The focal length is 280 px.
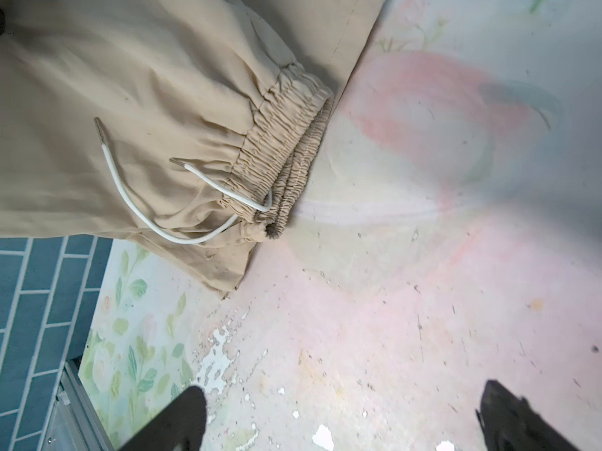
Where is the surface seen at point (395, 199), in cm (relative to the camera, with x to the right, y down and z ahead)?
(7.7, -1.9, 22.0)

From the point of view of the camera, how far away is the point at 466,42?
0.660 ft

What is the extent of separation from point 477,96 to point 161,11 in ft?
0.779

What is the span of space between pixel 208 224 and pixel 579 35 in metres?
0.314

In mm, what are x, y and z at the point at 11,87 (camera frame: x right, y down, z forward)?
(-205, -92, 237)

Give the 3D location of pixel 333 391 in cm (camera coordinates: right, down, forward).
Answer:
(2.8, 13.1, 23.1)

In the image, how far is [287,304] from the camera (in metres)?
0.274

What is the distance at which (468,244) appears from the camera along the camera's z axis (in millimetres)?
181

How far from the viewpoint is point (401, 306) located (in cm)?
20.4

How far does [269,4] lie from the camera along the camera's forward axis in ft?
0.881

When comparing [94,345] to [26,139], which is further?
[94,345]

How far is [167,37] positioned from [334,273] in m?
0.214

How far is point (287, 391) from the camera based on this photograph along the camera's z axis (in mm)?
261

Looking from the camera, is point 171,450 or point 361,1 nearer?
point 171,450

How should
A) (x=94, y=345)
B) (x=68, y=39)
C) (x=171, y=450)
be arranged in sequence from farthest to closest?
1. (x=94, y=345)
2. (x=68, y=39)
3. (x=171, y=450)

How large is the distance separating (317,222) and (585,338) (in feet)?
0.661

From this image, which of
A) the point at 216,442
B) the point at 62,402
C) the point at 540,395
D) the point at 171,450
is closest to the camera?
the point at 171,450

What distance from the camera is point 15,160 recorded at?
0.813 feet

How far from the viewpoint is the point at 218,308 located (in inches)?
13.29

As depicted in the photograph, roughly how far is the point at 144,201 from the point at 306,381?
0.210 m

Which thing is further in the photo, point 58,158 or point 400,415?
point 58,158

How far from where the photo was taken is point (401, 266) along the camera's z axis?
0.209 meters

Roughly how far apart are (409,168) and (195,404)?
7.76 inches
